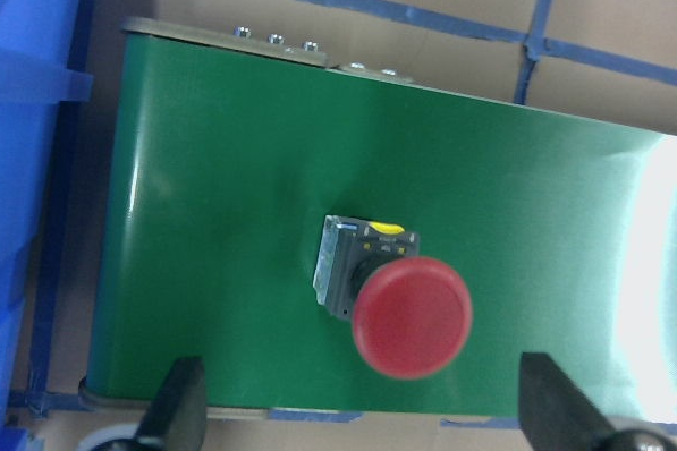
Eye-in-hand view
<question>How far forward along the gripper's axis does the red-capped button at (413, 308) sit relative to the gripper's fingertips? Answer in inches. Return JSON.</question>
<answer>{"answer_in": 0.7}</answer>
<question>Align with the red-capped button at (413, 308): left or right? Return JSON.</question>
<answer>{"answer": "right"}</answer>
